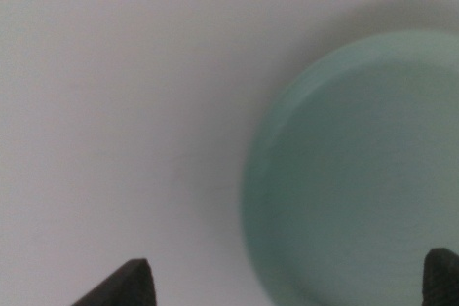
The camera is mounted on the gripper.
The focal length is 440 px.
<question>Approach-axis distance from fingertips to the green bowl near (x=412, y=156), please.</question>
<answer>5.1 inches or so.</answer>
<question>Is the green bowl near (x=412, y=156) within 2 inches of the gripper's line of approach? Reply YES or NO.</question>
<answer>NO</answer>
